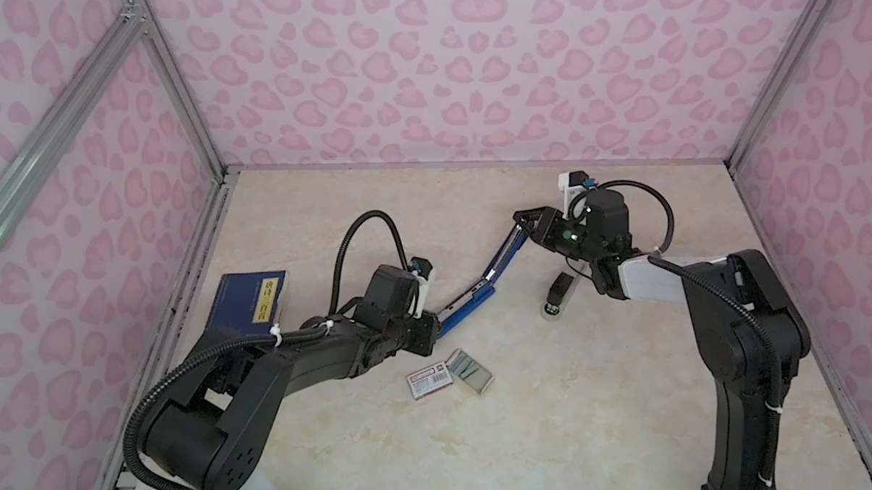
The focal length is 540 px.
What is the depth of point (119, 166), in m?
0.925
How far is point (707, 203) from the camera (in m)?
1.187
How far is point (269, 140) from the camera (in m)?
1.202
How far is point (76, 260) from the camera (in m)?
0.826
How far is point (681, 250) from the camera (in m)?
1.087
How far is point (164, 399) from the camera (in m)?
0.478
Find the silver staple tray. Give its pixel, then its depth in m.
(460, 362), 0.927 m
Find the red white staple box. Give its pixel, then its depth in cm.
(424, 382), 89.9 cm
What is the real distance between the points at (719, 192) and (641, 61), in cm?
36.0
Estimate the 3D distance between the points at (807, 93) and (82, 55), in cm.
126.5
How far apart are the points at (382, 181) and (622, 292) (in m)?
0.609
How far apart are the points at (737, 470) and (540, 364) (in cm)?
35.6
